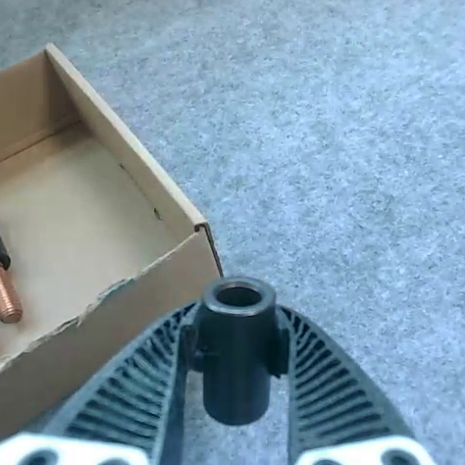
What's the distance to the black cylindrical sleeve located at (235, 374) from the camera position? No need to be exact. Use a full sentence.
Measured from the camera, the black cylindrical sleeve located at (235, 374) is 12 cm away.
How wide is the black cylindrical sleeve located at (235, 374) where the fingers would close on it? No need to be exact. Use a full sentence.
A grasp on the black cylindrical sleeve located at (235, 374) requires a jaw opening of about 2 cm.
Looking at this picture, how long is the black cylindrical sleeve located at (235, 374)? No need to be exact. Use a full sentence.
The length of the black cylindrical sleeve located at (235, 374) is about 4 cm.
